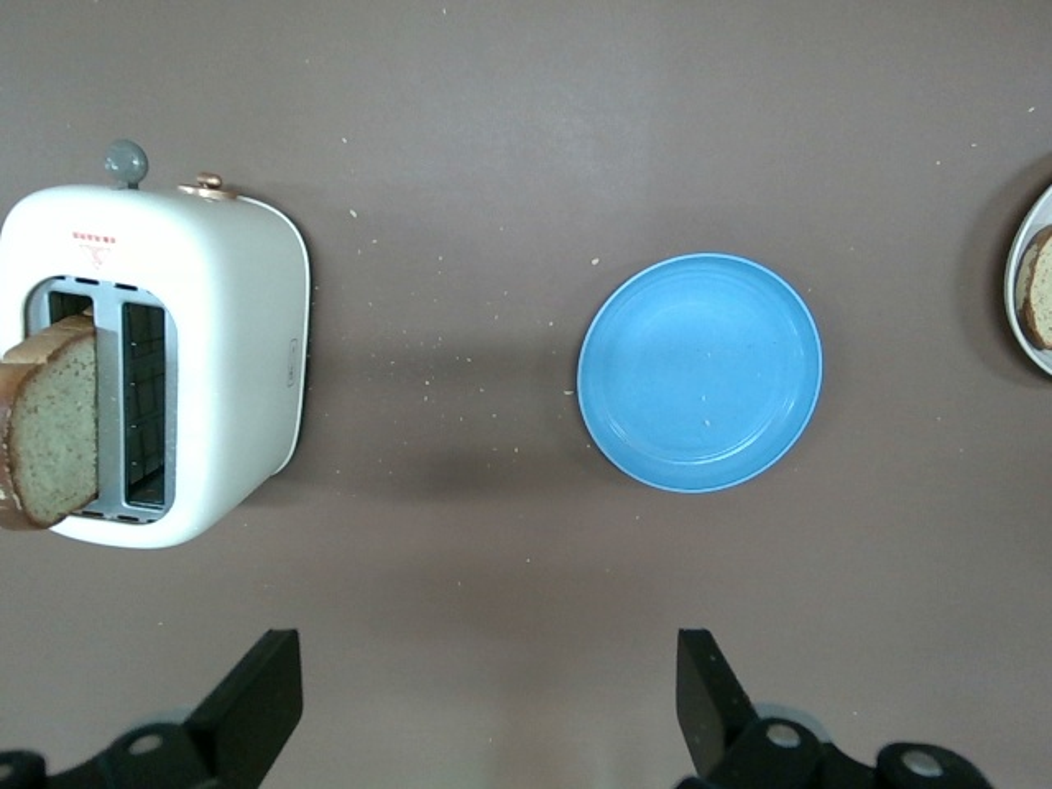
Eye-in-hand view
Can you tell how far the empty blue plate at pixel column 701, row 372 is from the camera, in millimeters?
532 mm

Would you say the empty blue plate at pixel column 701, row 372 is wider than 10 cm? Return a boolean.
true

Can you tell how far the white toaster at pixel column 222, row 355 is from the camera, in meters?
0.383 m

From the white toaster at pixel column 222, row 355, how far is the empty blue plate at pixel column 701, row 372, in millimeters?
360 mm

